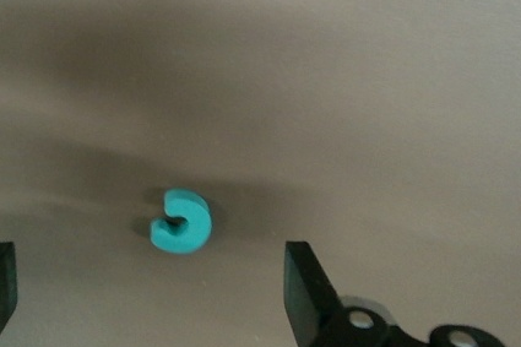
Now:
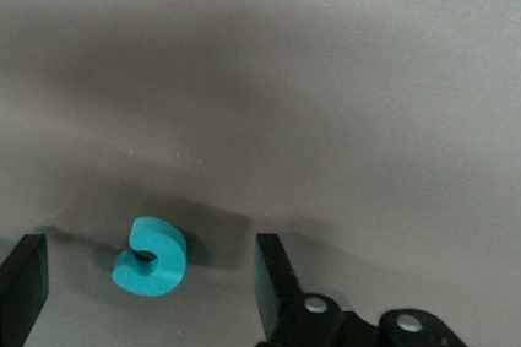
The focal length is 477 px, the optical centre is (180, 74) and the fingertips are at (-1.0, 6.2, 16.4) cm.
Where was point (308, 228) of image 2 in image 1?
[305, 193]
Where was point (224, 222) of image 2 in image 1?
[239, 190]
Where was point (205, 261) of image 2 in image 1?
[225, 221]
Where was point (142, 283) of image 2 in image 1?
[175, 243]
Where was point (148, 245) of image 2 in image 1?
[180, 212]
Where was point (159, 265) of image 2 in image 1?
[190, 227]
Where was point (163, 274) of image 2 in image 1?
[193, 234]
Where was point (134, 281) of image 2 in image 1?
[168, 241]
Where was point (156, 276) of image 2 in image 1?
[187, 236]
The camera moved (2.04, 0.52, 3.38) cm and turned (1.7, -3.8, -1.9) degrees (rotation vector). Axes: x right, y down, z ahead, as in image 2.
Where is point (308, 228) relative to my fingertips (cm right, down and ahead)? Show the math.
Same point in image 1: (305, 193)
Lens distortion: small
Without the rotation = (305, 193) rotated by (-1.7, 3.8, 1.9) degrees = (336, 215)
Parallax in x = 336 - 308 = 28 px
Pixels from centre = 336 - 180 = 156 px
Depth = (focal length * move right - pixels from centre * move ahead) / parallax = (477 * 2.04 - 156 * 3.38) / 28 = (973.08 - 527.28) / 28 = 445.8 / 28 = 15.9 cm
Right of the camera = (x - centre x) * depth / focal length = (308 - 180) * 15.9 / 477 = 4.3 cm
Down from the camera = (y - centre y) * depth / focal length = (228 - 74) * 15.9 / 477 = 5.1 cm
Offset = (right, down, depth) - fingertips = (4.3, 5.1, 15.9) - (-1.0, 6.2, 16.4) = (5.3, -1.1, -0.5) cm
Would the fingertips close on that exact spot? no
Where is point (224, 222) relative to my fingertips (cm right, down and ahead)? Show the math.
Same point in image 1: (239, 190)
Lens distortion: small
Without the rotation = (239, 190) rotated by (-1.7, 3.8, 1.9) degrees = (268, 209)
Parallax in x = 268 - 224 = 44 px
Pixels from centre = 268 - 180 = 88 px
Depth = (focal length * move right - pixels from centre * move ahead) / parallax = (477 * 2.04 - 88 * 3.38) / 44 = (973.08 - 297.44) / 44 = 675.64 / 44 = 15.4 cm
Right of the camera = (x - centre x) * depth / focal length = (224 - 180) * 15.4 / 477 = 1.4 cm
Down from the camera = (y - centre y) * depth / focal length = (222 - 74) * 15.4 / 477 = 4.8 cm
Offset = (right, down, depth) - fingertips = (1.4, 4.8, 15.4) - (-1.0, 6.2, 16.4) = (2.4, -1.4, -1.0) cm
Would the fingertips close on that exact spot? maybe
